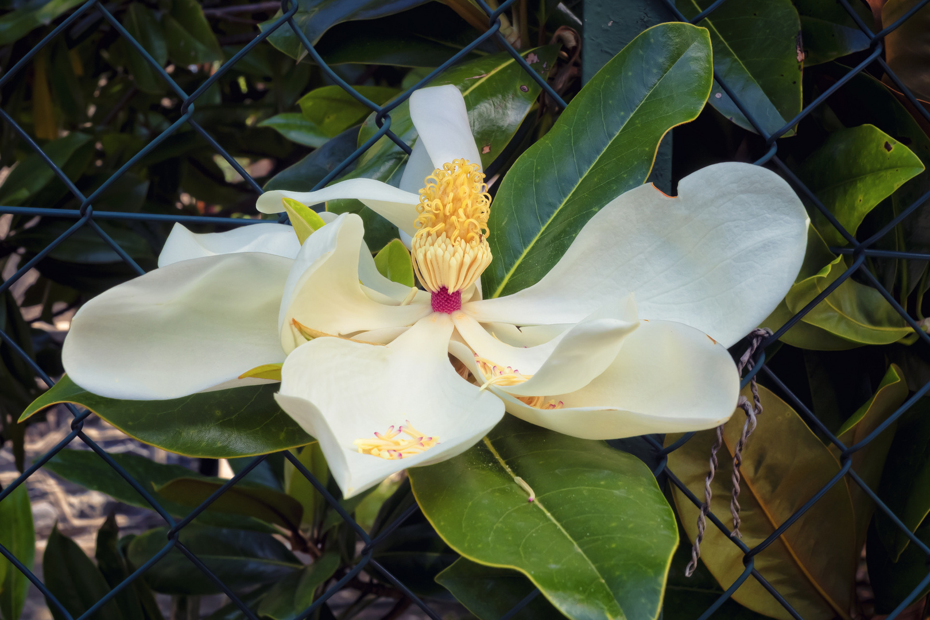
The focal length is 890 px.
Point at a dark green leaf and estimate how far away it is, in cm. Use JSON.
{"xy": [193, 420], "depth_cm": 31.0}
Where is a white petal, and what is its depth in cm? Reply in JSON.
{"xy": [676, 255], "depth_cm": 31.0}
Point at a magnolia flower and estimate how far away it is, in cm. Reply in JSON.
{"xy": [454, 336], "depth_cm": 31.0}
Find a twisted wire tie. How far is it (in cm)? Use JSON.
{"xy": [736, 450], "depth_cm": 33.1}
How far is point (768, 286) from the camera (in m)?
0.293
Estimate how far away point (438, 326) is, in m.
0.308
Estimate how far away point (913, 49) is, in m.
0.424
